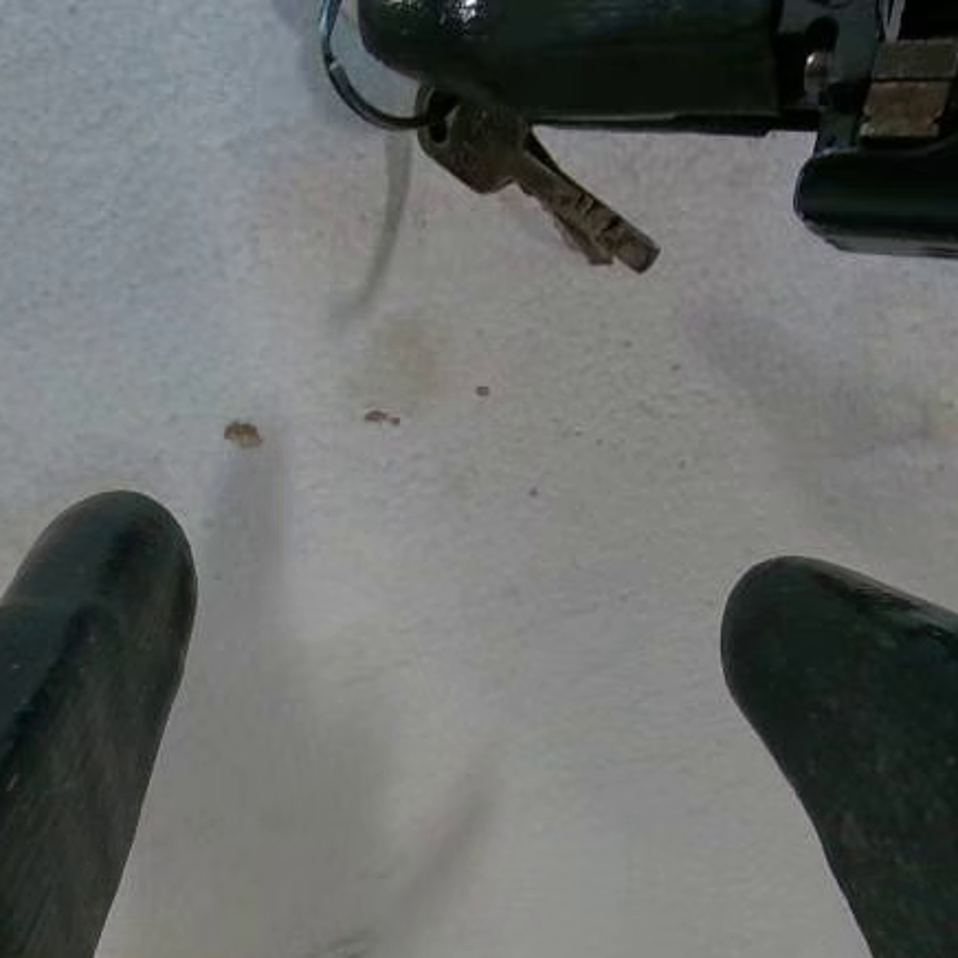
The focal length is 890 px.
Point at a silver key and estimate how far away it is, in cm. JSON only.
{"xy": [484, 143], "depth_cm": 15.8}
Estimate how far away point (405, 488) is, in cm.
23.5
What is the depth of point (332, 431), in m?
0.224
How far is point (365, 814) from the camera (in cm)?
27.7
